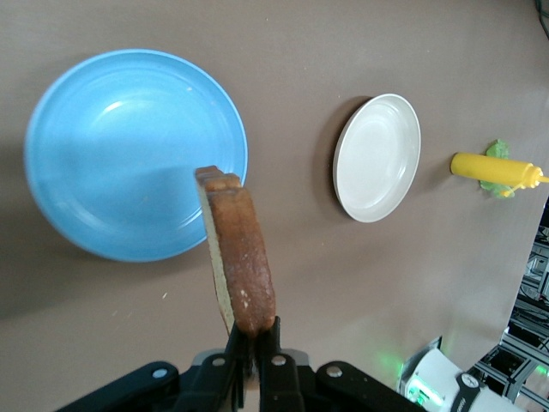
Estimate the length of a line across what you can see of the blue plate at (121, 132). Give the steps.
True span ≈ 19.7 cm
Edges: (74, 241), (192, 65)
Span in pixels = √((192 − 74)² + (241 − 65)²) = 212 px
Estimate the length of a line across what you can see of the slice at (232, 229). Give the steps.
True span ≈ 8.1 cm
Edges: (221, 172), (254, 337)
Span in pixels = √((254 − 221)² + (337 − 172)²) = 168 px
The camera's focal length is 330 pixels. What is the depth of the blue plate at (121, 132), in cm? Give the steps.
Distance = focal length × true span ÷ span in pixels = 330 × 19.7 ÷ 212 = 30.7 cm
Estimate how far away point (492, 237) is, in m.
0.98
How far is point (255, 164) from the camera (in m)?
0.41
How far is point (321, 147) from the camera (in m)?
0.47
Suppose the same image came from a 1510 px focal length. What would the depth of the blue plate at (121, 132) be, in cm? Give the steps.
Distance = focal length × true span ÷ span in pixels = 1510 × 19.7 ÷ 212 = 140.3 cm
